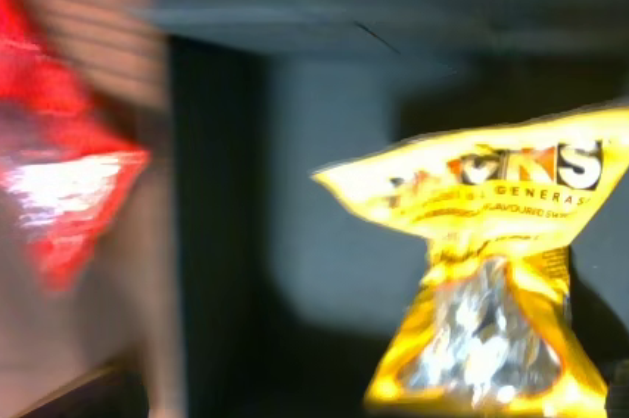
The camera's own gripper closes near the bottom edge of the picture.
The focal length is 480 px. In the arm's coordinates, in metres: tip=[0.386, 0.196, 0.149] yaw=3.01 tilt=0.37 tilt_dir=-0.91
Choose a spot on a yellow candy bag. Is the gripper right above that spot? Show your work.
Yellow candy bag: pixel (497, 190)
Where the gripper would land: (444, 266)
Gap right in the picture ≈ 0.019 m
Gap up in the picture ≈ 0.033 m
Picture right, in the arm's axes = (cos(yaw), sin(yaw)) = (cos(3.01), sin(3.01)) = (-0.991, 0.131)
Picture up, in the arm's axes = (-sin(yaw), cos(yaw)) = (-0.131, -0.991)
Move = gap right × picture right + gap up × picture up = 0.019 × (-0.991, 0.131) + 0.033 × (-0.131, -0.991) = (-0.023, -0.030) m
Target = tip + move = (0.386, 0.196) + (-0.023, -0.030) = (0.363, 0.166) m
Length of the move = √((-0.023)² + (-0.030)²) = 0.038 m
Lined up (within 0.02 m)? 0.038 ≥ 0.02, so no
